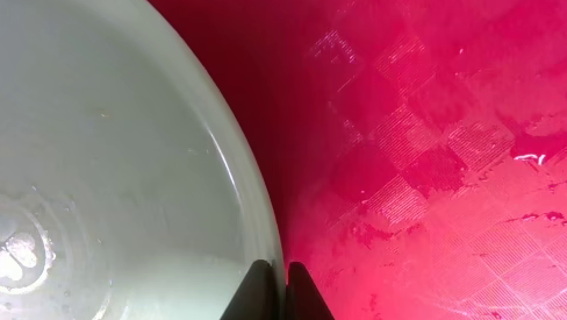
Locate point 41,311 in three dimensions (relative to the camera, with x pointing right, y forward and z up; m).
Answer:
(-0.078, 0.121, -0.048)

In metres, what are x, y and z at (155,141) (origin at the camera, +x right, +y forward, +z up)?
(-0.035, 0.102, 0.005)

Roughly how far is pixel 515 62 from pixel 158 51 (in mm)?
87

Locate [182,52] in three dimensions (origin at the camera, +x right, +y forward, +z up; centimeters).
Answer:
(-2.6, 9.7, 2.8)

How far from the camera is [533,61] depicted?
0.284 feet

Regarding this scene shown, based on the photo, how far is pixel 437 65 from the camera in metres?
0.090

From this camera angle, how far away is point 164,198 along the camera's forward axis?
106mm

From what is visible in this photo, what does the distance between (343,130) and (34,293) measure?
11.0 cm

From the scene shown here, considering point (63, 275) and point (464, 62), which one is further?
point (63, 275)

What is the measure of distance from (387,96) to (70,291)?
11.2cm

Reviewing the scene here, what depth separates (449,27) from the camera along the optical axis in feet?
0.287

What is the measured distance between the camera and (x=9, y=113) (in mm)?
106

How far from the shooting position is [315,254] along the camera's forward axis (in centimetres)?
10.8

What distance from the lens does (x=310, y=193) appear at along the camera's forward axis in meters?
0.104

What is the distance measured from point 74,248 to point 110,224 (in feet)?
0.052

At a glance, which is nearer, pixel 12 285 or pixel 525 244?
pixel 525 244

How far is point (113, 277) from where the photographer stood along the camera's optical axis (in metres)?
0.116

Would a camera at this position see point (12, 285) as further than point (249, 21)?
Yes

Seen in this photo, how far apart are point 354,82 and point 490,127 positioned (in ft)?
0.114

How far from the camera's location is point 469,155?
0.310 ft
